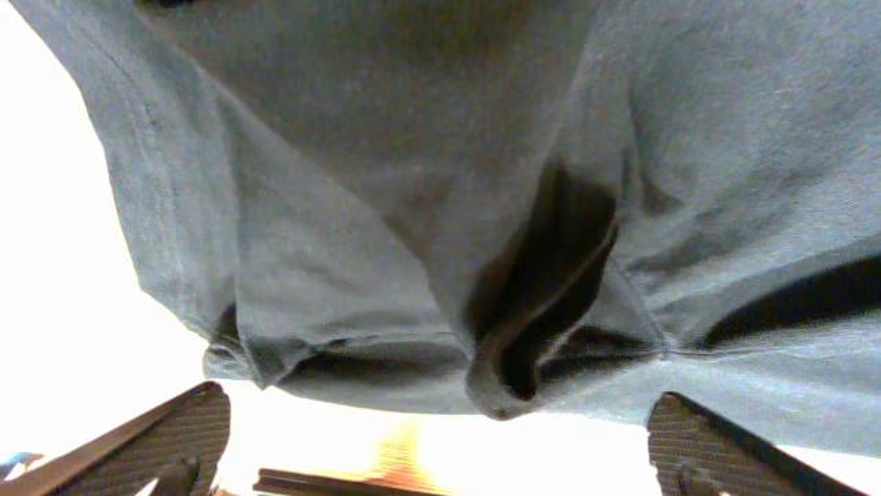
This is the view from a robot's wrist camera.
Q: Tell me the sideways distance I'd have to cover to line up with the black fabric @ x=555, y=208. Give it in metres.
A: right by 0.039
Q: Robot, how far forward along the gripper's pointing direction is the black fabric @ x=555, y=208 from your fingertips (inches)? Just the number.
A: 2.8
